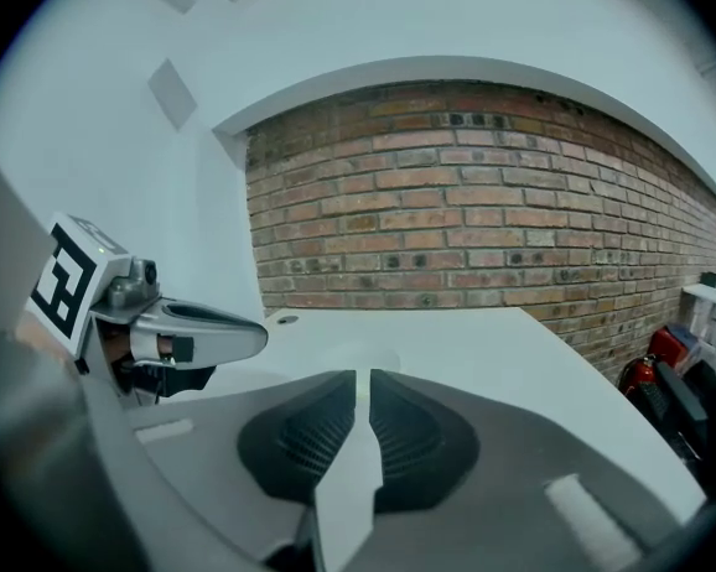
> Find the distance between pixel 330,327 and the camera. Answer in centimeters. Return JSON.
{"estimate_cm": 50.6}
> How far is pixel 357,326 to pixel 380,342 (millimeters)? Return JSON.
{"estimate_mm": 103}
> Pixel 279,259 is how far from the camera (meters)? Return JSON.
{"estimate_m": 0.644}
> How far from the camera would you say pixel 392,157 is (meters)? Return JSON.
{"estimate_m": 0.472}
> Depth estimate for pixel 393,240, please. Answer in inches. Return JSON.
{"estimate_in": 20.7}
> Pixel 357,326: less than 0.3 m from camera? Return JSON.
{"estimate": false}
